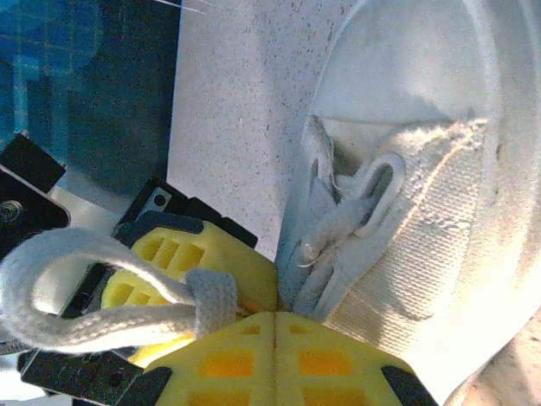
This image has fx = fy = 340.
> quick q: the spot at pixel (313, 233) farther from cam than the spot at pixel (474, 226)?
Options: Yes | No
Yes
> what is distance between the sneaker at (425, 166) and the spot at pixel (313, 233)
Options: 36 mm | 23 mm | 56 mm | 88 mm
36 mm
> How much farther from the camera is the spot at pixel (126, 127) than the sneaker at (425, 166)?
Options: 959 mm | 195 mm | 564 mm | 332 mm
564 mm
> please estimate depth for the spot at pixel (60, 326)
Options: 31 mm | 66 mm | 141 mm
66 mm
